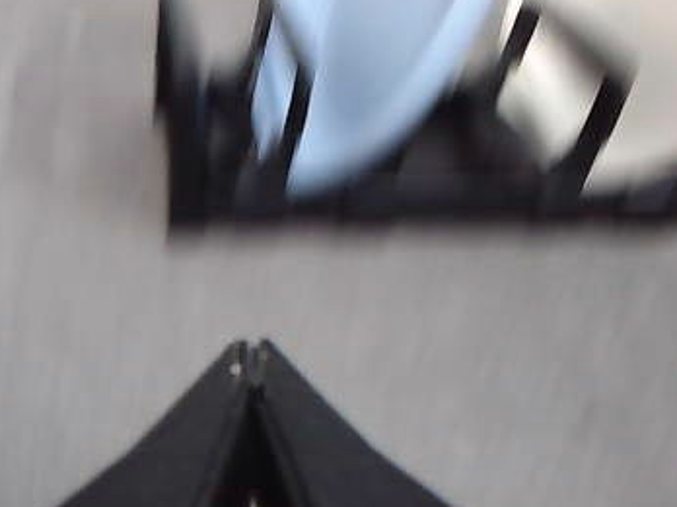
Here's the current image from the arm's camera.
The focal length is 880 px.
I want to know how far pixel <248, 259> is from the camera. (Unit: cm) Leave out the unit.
37.6
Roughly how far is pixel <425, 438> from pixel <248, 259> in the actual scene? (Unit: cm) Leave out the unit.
11.1
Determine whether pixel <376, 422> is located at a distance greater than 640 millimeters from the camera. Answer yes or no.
No.
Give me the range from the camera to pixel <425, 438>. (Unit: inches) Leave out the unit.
12.3
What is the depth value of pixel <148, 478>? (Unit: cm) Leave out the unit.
9.0
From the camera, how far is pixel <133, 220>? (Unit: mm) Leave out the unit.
387
